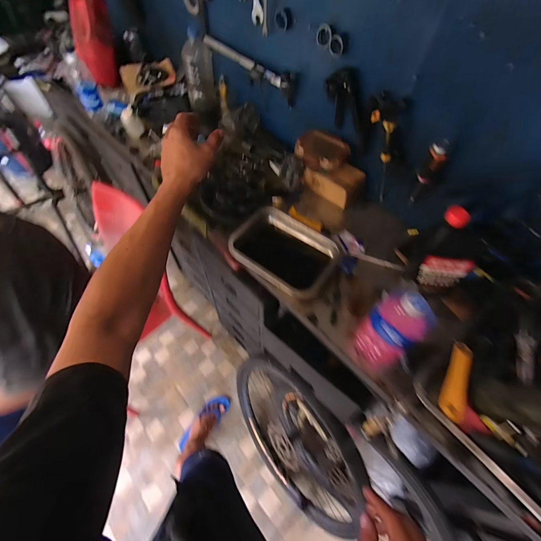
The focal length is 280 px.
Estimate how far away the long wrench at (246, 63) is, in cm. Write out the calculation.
Opposite edges: (205, 34), (295, 98)
Physical size parallel to the image plane: about 33.6 cm
Size in the image = sqrt((295 - 205)^2 + (98 - 34)^2) = 110 px
Depth = focal length * physical size / size in the image = 280 * 33.6 / 110 = 85.5 cm
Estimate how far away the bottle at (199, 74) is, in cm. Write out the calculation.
Opposite edges: (192, 25), (202, 113)
Physical size parallel to the image plane: about 27.7 cm
Size in the image = sqrt((202 - 192)^2 + (113 - 25)^2) = 89 px
Depth = focal length * physical size / size in the image = 280 * 27.7 / 89 = 87.1 cm
